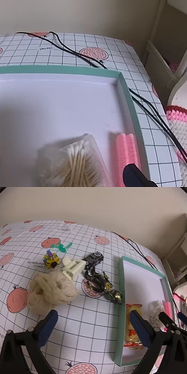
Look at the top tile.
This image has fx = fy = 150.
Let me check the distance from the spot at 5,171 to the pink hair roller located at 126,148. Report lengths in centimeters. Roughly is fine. The distance is about 15 cm.
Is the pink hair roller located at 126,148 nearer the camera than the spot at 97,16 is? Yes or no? yes
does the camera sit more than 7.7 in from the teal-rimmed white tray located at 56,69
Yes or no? yes
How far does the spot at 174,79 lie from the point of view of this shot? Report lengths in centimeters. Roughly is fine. 34 cm, roughly.
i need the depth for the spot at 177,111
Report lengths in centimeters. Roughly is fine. Roughly 27 cm.
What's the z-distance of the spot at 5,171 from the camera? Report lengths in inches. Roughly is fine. About 5 in.
